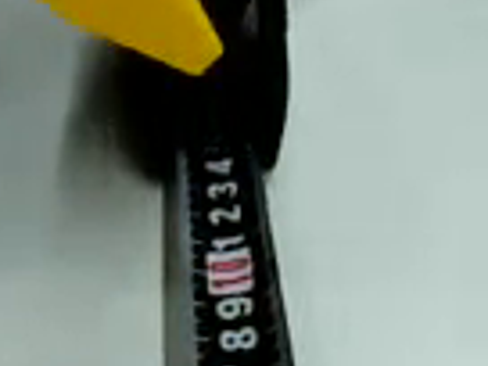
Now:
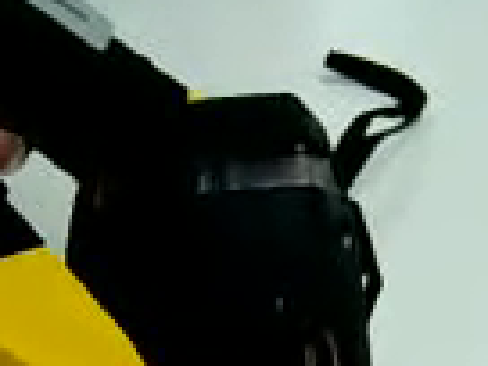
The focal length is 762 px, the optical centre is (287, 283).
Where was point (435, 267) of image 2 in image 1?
[353, 4]
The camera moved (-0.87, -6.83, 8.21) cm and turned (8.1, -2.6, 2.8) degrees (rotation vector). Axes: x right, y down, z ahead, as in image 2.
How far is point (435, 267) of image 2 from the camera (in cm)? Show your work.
Match in image 1: (353, 4)
Lens distortion: too large to triangulate
Estimated depth ≈ 22.6 cm
